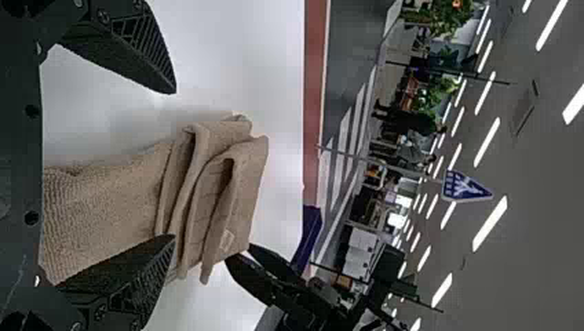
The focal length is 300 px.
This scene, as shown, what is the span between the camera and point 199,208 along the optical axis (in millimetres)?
331

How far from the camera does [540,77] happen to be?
4.54m

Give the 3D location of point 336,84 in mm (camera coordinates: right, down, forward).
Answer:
(549, -978, 3675)

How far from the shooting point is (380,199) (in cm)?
876.5

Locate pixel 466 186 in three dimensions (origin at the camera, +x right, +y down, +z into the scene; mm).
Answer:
(1820, 237, 3099)

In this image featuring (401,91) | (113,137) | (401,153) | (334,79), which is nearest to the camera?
(113,137)

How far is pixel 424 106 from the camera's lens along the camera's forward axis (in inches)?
330.09

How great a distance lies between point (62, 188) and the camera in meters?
0.20

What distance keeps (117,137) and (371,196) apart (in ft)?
29.53

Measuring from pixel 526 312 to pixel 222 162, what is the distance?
440.4cm

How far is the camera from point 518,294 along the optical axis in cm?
355.2

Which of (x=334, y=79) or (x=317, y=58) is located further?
(x=334, y=79)

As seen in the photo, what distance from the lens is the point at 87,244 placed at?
229 millimetres

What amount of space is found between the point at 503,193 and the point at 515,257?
1.19 m

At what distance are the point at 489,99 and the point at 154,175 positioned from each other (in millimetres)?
7920

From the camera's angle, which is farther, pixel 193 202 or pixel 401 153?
pixel 401 153

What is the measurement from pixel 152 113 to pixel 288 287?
0.26 m

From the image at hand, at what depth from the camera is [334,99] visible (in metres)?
3.72

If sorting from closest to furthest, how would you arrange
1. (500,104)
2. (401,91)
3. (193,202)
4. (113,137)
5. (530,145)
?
(113,137), (193,202), (530,145), (500,104), (401,91)

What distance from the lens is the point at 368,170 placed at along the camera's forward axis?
8.54 meters

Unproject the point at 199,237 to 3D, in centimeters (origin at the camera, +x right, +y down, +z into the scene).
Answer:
(-11.0, 8.7, 35.1)

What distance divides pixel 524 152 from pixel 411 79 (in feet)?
15.26

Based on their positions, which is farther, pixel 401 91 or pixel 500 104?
pixel 401 91
